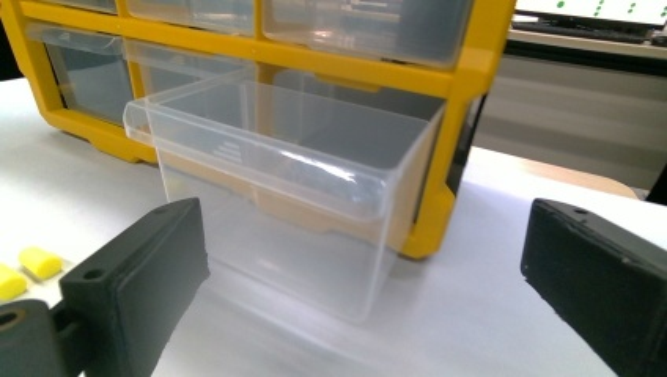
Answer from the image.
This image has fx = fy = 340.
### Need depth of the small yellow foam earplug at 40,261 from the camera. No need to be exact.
About 19 cm from the camera.

